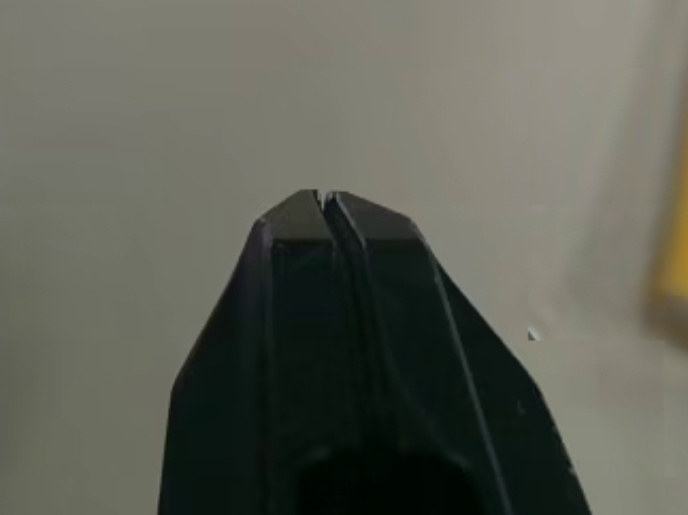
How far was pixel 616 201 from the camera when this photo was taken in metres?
0.192

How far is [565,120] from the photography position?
0.212m

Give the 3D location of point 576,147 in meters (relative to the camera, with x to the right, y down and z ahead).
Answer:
(0.055, -0.027, 0.205)

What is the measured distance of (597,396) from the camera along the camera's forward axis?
0.155 m

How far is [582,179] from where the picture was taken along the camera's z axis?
197 millimetres

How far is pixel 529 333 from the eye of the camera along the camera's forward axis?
0.163m

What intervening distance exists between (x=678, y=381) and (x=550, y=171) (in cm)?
5.8

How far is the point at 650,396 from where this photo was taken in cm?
15.6

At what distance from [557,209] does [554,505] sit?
131 millimetres

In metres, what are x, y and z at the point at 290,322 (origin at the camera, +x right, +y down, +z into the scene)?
(-0.004, 0.005, 0.069)

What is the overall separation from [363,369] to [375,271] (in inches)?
0.45

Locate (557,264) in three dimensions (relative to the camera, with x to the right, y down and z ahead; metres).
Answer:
(0.043, 0.001, 0.176)

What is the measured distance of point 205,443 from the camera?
64 mm

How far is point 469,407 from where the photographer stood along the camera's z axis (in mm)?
67

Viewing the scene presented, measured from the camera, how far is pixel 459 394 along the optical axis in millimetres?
67
